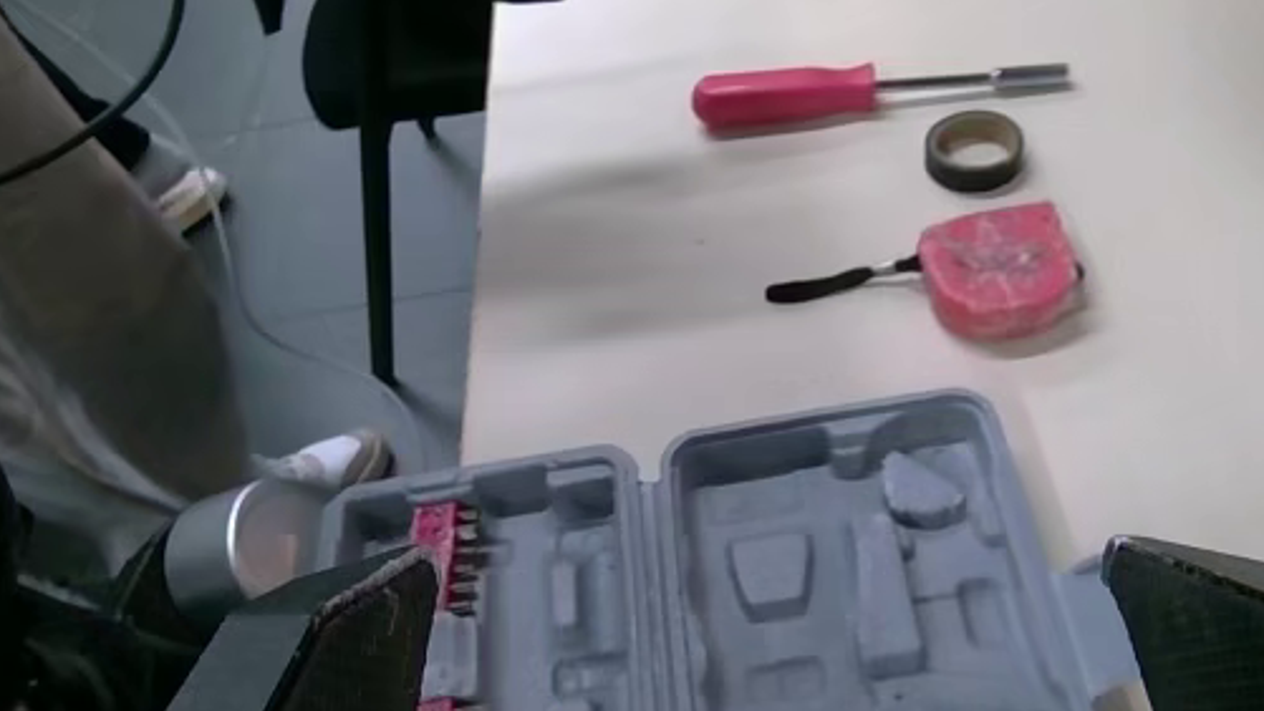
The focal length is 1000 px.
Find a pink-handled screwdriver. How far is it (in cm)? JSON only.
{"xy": [811, 92], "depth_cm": 46.1}
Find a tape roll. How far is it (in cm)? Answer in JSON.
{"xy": [962, 165], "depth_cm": 42.8}
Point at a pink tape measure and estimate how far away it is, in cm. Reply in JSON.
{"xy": [1000, 268], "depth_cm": 38.5}
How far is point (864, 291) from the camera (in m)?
0.411
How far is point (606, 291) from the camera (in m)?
0.432
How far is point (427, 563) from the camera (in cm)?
10.0
